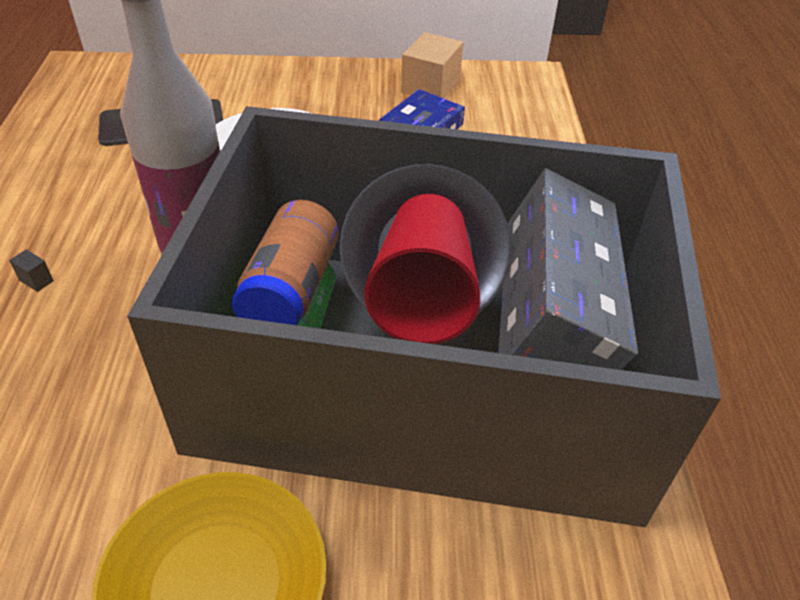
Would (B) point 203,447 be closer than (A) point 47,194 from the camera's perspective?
Yes

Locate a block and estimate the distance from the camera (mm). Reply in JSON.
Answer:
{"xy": [31, 270], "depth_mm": 706}

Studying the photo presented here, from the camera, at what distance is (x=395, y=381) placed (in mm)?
484

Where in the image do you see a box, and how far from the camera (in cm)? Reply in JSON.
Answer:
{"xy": [566, 279], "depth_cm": 51.1}

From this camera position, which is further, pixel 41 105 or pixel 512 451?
pixel 41 105

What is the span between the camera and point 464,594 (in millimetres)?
528

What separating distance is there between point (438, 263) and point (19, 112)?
0.664 m

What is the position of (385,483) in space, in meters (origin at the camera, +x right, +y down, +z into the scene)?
(-0.012, 0.147, 0.582)

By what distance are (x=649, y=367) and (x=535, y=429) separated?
13.4 cm

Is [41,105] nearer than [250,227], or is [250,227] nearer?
[250,227]

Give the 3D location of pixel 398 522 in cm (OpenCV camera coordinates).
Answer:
(-0.1, 17.3, 56.5)

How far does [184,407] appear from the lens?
0.548 m

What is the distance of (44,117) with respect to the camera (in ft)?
3.073

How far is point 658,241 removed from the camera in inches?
23.55

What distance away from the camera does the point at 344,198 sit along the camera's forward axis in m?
0.700

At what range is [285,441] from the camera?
1.837 ft

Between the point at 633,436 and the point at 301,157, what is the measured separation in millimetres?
381

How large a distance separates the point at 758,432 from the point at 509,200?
3.646 ft

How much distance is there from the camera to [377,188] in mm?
609
